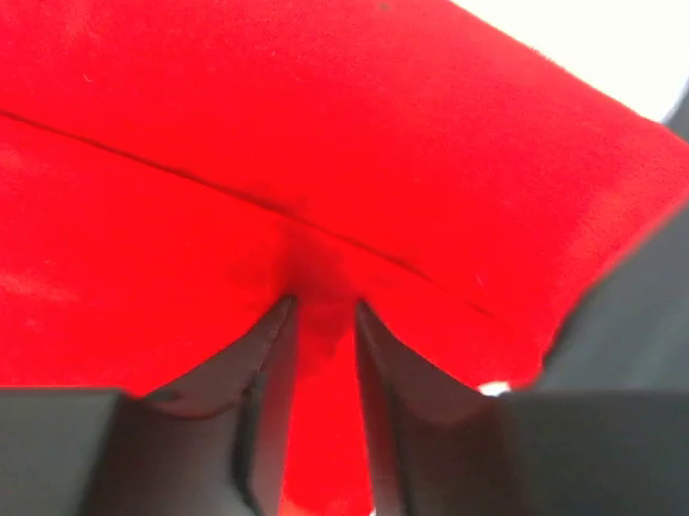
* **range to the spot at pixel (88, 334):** 150 mm
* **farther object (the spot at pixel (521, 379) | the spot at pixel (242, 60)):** the spot at pixel (521, 379)
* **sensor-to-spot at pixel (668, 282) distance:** 194 mm
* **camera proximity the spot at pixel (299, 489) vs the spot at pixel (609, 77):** the spot at pixel (609, 77)
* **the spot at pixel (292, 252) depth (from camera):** 151 mm
